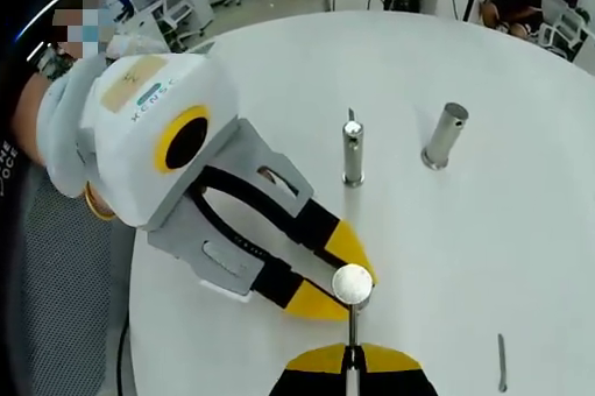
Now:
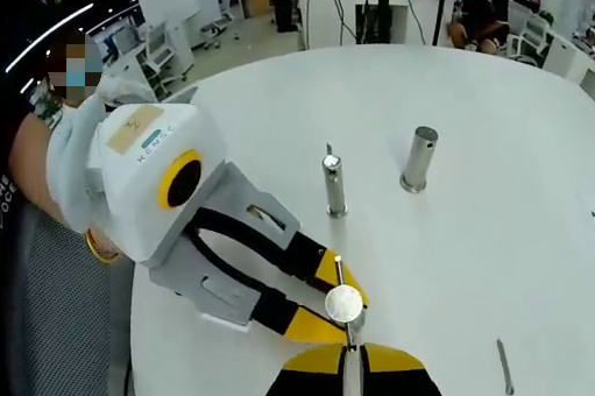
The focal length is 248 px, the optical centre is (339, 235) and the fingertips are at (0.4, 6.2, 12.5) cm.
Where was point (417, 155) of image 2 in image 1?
[443, 131]
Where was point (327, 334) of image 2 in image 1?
[331, 311]
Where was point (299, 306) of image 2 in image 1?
[304, 279]
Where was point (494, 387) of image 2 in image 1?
[489, 382]
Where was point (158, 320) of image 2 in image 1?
[158, 282]
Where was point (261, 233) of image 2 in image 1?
[271, 198]
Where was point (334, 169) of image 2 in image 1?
[355, 136]
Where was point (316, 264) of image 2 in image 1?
[326, 236]
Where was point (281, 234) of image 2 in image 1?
[292, 200]
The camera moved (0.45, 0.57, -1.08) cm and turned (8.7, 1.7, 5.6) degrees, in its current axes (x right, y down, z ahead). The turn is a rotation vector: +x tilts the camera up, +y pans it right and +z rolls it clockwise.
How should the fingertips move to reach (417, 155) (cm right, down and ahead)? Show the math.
In image 1: (443, 131)
Lens distortion: too large to triangulate
Depth ≈ 18.9 cm
Right of the camera ≈ 6.4 cm
Down from the camera ≈ -6.6 cm
From the fingertips = (right, down, depth) - fingertips = (6.4, -6.6, 18.9) - (0.4, 6.2, 12.5) = (6.0, -12.8, 6.4) cm
Would closing now pinch that exact spot? no
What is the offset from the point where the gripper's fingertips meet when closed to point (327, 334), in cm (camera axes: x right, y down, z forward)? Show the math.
In image 1: (331, 311)
Lens distortion: too large to triangulate
Depth ≈ 13.5 cm
Right of the camera ≈ -0.7 cm
Down from the camera ≈ 5.7 cm
From the fingertips = (right, down, depth) - fingertips = (-0.7, 5.7, 13.5) - (0.4, 6.2, 12.5) = (-1.1, -0.5, 1.0) cm
Would closing now pinch that exact spot? maybe
